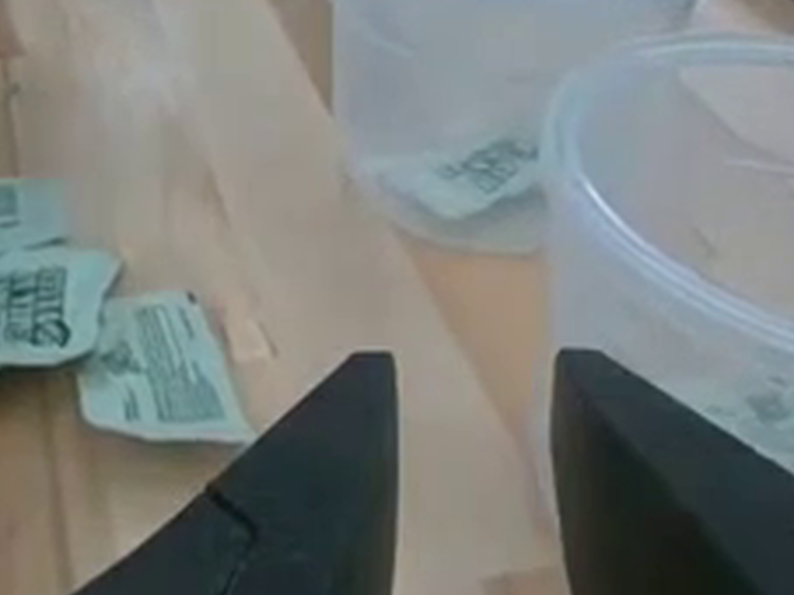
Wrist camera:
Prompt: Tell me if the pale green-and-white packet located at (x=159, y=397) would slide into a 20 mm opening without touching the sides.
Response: no

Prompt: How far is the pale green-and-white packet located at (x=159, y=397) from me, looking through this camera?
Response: 25.7 cm

